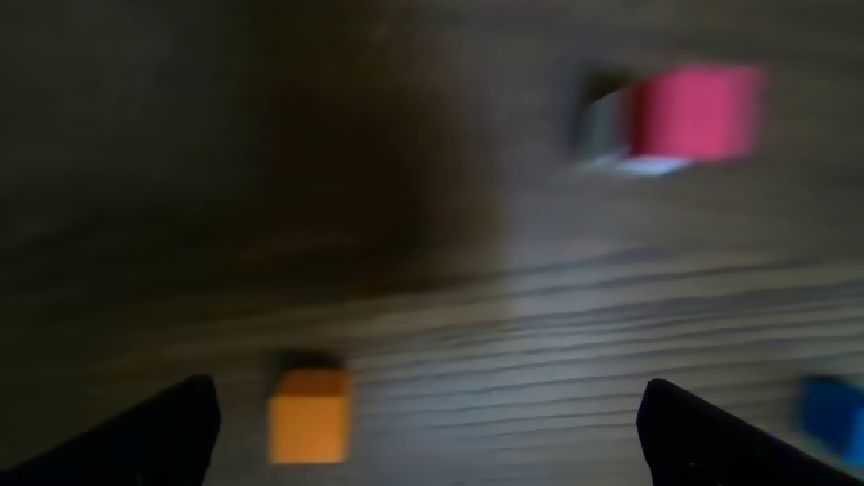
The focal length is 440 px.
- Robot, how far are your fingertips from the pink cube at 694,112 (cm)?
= 11.6
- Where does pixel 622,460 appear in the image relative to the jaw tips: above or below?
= below
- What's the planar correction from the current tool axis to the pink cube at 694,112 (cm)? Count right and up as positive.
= (7.7, 5.2)
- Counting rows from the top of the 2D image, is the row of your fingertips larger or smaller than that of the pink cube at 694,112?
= larger
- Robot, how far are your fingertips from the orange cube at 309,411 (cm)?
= 7.9
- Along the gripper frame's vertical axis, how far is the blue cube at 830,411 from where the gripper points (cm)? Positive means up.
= -7.6
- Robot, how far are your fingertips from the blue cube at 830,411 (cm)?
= 20.5
